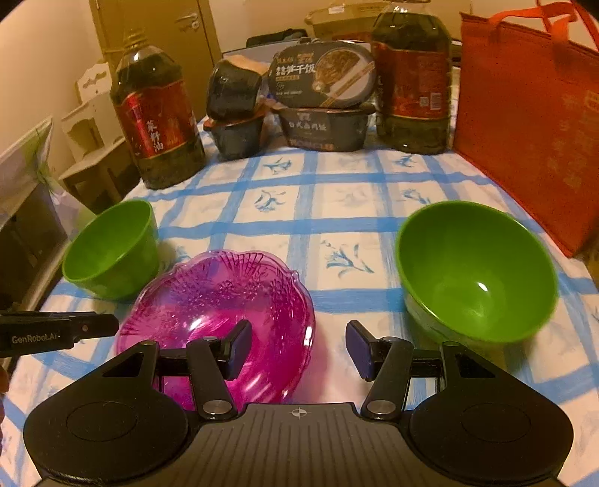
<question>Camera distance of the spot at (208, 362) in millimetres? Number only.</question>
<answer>79</answer>
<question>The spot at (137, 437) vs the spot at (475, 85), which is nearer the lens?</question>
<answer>spot at (137, 437)</answer>
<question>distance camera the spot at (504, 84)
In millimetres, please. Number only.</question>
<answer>268</answer>
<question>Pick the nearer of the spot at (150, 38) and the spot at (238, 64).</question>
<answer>spot at (238, 64)</answer>
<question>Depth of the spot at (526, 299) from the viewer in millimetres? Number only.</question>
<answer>184</answer>
